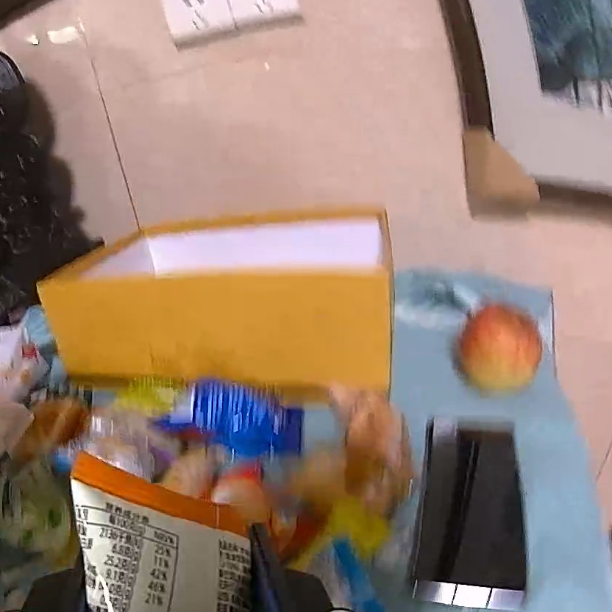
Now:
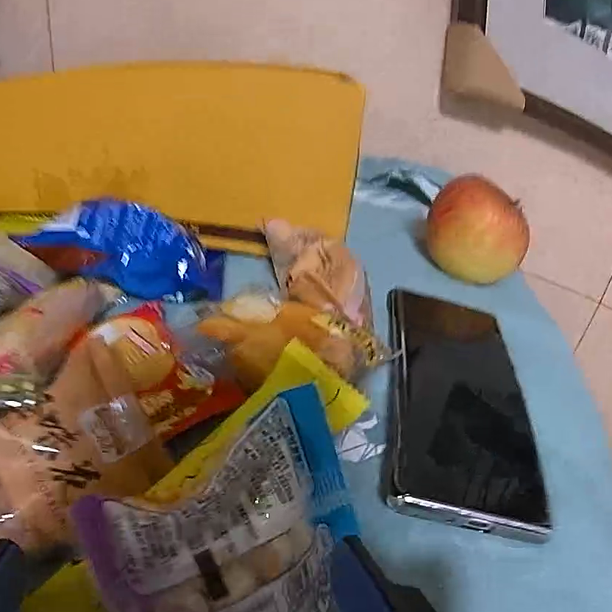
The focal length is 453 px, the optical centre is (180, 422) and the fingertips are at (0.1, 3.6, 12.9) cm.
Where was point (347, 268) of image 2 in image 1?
[387, 425]
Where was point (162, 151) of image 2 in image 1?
[244, 327]
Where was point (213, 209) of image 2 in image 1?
[288, 372]
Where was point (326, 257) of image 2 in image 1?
[372, 417]
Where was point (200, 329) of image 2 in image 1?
[286, 487]
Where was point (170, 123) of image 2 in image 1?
[248, 312]
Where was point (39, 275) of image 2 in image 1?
[171, 445]
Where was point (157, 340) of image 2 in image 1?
[258, 495]
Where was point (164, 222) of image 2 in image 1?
[255, 398]
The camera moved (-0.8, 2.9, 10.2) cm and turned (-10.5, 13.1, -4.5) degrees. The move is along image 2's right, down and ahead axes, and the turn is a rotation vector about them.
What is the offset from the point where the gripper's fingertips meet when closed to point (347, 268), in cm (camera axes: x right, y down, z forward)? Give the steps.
Match in image 1: (387, 425)
Lens distortion: too large to triangulate
Depth ≈ 20.3 cm
Right of the camera ≈ 8.2 cm
Down from the camera ≈ -7.6 cm
Offset = (right, down, depth) − fingertips = (8.2, -7.6, 20.3) − (0.1, 3.6, 12.9) = (8.1, -11.2, 7.4) cm
Would the fingertips close on that exact spot? no
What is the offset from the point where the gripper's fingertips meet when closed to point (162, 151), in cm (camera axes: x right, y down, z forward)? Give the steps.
Match in image 1: (244, 327)
Lens distortion: too large to triangulate
Depth ≈ 23.3 cm
Right of the camera ≈ -1.1 cm
Down from the camera ≈ -16.1 cm
Offset = (right, down, depth) − fingertips = (-1.1, -16.1, 23.3) − (0.1, 3.6, 12.9) = (-1.2, -19.7, 10.4) cm
Would the fingertips close on that exact spot? no
